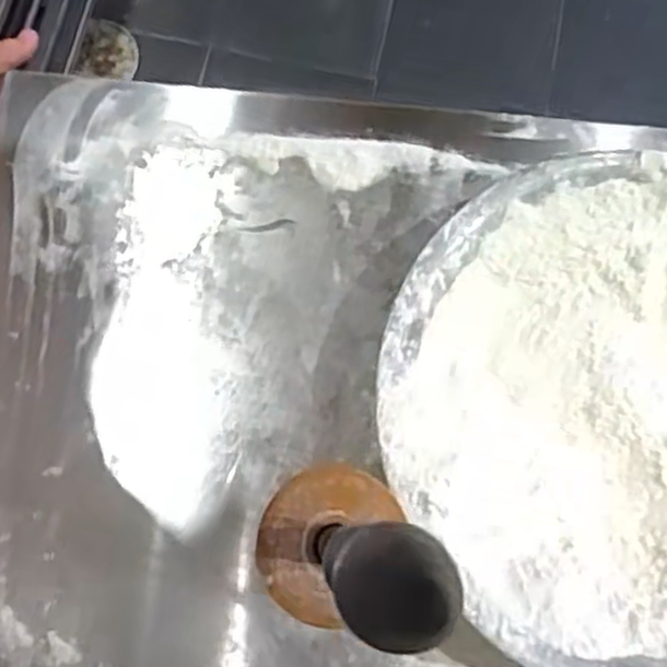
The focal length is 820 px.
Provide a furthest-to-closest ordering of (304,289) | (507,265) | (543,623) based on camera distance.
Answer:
1. (304,289)
2. (507,265)
3. (543,623)

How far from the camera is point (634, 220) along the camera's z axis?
0.47 m

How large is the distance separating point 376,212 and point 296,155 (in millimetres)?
66

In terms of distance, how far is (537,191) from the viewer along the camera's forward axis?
0.46 m

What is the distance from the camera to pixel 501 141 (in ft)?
1.80

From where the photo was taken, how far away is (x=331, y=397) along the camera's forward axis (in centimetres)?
50.8

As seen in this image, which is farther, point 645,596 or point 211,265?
point 211,265

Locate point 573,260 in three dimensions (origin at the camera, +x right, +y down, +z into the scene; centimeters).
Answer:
(13.6, -4.2, 47.1)

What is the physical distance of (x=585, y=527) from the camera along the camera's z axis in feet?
1.55

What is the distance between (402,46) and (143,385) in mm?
1187

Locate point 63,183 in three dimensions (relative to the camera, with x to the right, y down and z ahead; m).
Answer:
(-0.178, -0.100, 0.532)

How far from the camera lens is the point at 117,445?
497mm

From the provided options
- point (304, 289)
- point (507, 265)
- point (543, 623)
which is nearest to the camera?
point (543, 623)

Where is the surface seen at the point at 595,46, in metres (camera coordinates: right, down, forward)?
(0.476, -0.525, 1.482)

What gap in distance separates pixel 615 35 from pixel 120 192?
1234 mm

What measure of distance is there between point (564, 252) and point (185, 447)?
0.25m

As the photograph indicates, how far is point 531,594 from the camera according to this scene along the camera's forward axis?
0.42m

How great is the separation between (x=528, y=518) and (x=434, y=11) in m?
1.26

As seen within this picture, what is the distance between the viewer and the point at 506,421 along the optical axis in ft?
1.54

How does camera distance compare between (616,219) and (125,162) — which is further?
(125,162)

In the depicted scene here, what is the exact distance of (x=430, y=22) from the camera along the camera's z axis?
150.6cm

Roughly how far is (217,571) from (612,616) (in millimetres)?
215

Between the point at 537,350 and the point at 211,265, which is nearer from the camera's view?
the point at 537,350
